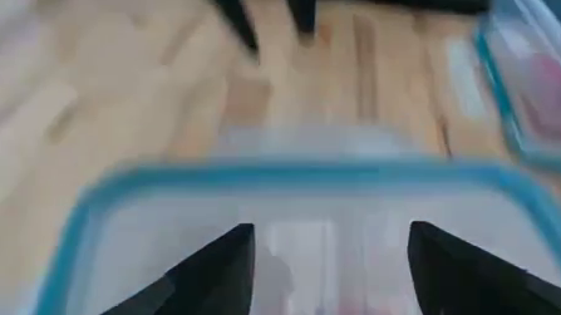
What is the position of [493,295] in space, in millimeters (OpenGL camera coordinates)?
(36, -23, -66)

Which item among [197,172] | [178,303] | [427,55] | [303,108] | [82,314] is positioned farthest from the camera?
[427,55]

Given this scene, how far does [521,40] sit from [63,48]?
0.393m

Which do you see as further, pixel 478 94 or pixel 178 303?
pixel 478 94

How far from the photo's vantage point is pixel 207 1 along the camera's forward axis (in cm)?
45.3

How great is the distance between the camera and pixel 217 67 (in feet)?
1.179

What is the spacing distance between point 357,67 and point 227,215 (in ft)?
0.669

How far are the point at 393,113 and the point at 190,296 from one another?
0.934ft

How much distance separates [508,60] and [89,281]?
374 millimetres

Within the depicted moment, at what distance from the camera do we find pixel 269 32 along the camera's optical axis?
412mm

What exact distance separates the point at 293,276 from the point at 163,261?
6.8 centimetres

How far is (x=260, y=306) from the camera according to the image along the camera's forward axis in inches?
7.77

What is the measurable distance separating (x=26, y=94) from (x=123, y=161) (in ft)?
0.369

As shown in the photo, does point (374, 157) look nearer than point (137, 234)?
No

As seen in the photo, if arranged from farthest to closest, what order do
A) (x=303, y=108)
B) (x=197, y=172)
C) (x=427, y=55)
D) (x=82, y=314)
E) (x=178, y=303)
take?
(x=427, y=55) → (x=303, y=108) → (x=197, y=172) → (x=82, y=314) → (x=178, y=303)

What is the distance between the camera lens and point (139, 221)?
233 millimetres

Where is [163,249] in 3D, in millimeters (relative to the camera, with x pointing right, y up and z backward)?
(-63, -49, -219)

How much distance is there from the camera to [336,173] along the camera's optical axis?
0.884 feet

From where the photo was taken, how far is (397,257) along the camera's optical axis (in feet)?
0.729

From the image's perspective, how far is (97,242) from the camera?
0.219 m

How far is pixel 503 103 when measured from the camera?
13.48 inches

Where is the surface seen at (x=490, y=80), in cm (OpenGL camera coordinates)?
(19.4, 7.1, -36.9)

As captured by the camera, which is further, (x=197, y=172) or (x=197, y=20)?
(x=197, y=20)
